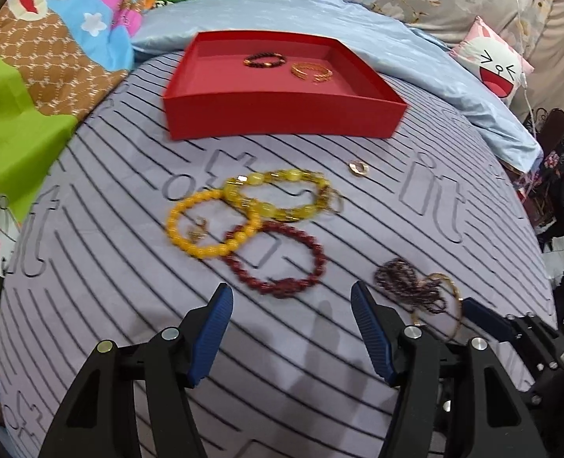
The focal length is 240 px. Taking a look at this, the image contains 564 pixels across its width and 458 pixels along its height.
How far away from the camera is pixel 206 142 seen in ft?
0.671

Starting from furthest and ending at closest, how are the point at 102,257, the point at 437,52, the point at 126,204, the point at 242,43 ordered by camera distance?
the point at 437,52, the point at 242,43, the point at 126,204, the point at 102,257

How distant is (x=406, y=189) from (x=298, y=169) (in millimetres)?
108

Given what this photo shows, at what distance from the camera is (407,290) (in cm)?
15.8

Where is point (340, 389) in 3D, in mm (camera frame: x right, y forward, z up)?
(34, 121, -98)

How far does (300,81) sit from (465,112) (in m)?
0.427

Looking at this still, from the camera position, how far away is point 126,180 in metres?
0.173

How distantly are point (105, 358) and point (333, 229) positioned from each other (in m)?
0.161

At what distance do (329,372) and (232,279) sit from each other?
8.4 centimetres

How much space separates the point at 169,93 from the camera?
176 mm

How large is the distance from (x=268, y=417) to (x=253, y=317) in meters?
0.064

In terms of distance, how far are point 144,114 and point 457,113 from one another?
0.553 m

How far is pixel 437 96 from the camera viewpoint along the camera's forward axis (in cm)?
38.1

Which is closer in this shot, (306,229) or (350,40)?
(306,229)

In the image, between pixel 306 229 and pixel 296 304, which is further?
pixel 306 229

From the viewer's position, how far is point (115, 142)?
19.4 cm

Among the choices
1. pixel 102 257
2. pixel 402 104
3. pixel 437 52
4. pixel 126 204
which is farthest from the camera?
pixel 437 52

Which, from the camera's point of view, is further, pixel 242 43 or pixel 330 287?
pixel 242 43

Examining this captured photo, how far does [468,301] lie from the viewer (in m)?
0.147

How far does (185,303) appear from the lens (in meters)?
0.137

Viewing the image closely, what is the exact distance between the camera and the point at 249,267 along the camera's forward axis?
15.5cm

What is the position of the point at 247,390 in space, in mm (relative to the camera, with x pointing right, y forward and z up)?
(-21, 116, -94)

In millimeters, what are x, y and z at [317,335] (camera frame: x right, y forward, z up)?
(22, 138, -66)
